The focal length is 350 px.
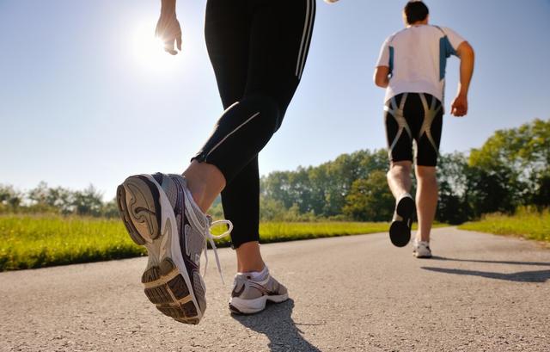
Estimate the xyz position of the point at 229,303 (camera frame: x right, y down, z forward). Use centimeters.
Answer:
(-19, 53, 148)

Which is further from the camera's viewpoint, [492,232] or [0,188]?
[0,188]

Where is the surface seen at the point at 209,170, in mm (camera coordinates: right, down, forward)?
(-190, -15, 1022)

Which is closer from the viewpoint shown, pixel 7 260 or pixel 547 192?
pixel 7 260

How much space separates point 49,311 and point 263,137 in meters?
1.22

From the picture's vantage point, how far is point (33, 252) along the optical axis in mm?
3445

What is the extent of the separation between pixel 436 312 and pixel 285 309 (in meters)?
0.61

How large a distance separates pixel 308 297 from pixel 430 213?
2.02m

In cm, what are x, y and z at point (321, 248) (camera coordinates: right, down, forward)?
(68, 105, 514)

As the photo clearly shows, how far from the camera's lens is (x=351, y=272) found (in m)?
2.51

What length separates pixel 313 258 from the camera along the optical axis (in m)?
3.55

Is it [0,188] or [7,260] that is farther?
[0,188]

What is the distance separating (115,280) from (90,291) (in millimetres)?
362

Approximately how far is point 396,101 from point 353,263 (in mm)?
1567

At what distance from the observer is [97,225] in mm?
7613

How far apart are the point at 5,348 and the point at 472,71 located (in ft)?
12.4

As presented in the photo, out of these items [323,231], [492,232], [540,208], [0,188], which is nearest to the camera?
[492,232]

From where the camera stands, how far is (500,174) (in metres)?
56.3

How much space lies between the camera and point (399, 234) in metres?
2.34

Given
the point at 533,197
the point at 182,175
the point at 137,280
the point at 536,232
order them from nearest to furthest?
the point at 182,175 < the point at 137,280 < the point at 536,232 < the point at 533,197

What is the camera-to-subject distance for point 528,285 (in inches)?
73.6

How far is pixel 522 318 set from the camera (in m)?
1.28

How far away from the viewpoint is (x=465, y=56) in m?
3.31
